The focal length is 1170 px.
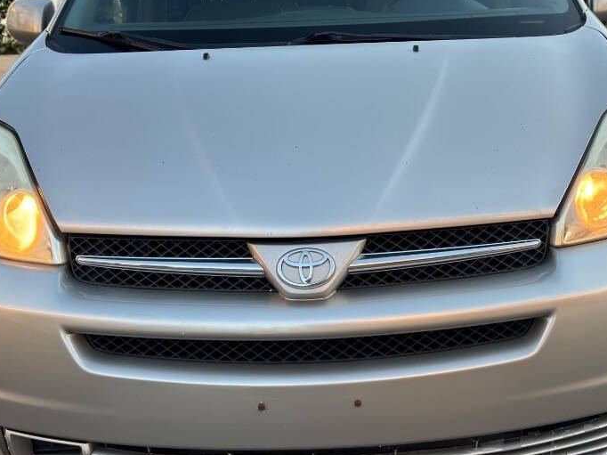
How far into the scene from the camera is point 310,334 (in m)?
2.10

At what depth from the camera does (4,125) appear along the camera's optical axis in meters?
2.63

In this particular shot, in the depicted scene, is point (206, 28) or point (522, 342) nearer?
point (522, 342)

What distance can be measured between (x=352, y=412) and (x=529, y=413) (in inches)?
13.2

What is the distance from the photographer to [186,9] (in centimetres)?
339

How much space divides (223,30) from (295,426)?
1286mm

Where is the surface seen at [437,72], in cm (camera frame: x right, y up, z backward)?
(31, 35, -265)

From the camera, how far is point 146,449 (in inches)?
88.3

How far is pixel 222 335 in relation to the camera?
211cm

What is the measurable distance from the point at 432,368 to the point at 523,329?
203 mm

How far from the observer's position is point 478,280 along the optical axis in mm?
2180

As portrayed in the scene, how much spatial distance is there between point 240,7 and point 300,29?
0.39 meters

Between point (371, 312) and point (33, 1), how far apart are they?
1993mm

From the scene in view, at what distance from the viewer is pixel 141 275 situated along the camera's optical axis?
225 centimetres

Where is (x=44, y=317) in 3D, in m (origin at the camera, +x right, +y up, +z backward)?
(-0.49, -0.17, -2.22)

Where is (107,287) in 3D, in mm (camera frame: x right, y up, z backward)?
(-374, -113, -2249)

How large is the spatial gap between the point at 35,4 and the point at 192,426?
1.90 metres

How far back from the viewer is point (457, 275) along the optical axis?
86.5 inches

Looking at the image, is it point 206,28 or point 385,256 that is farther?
point 206,28

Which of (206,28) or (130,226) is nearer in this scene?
(130,226)

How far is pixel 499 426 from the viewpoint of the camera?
215cm
